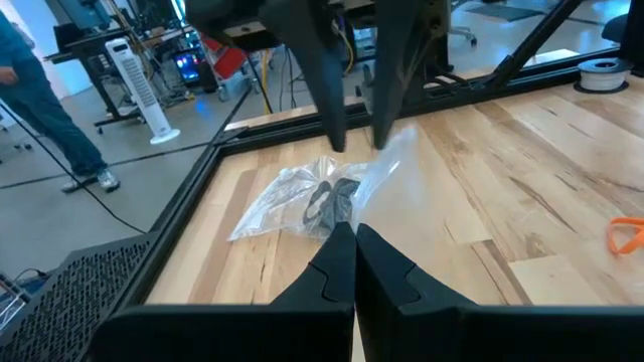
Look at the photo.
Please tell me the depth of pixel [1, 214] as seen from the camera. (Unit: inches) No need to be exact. about 102 in
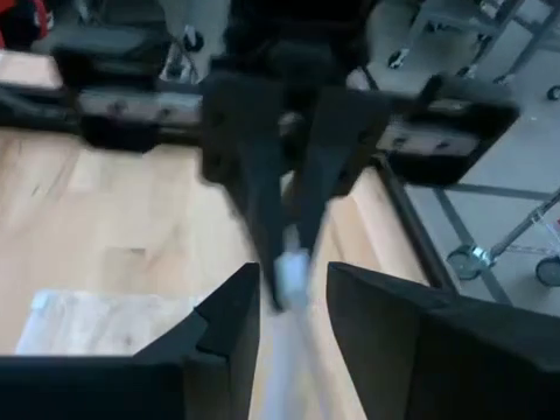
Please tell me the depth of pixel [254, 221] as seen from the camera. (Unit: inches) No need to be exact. about 5 in
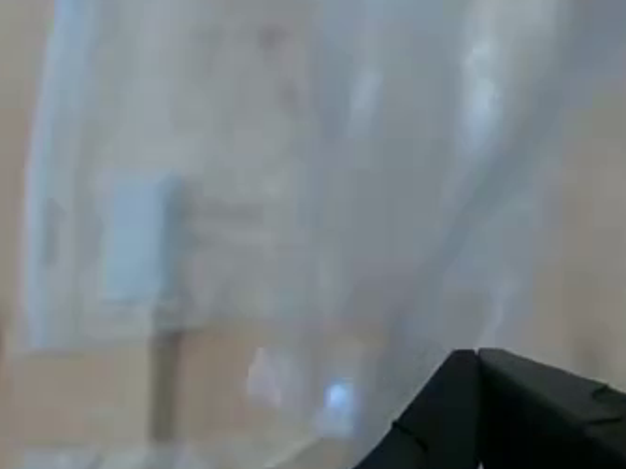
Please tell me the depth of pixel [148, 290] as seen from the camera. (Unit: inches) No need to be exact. about 8 in
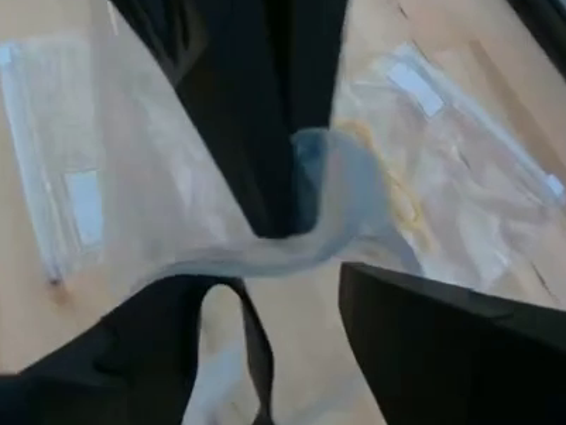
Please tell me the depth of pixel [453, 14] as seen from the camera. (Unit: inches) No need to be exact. about 15 in
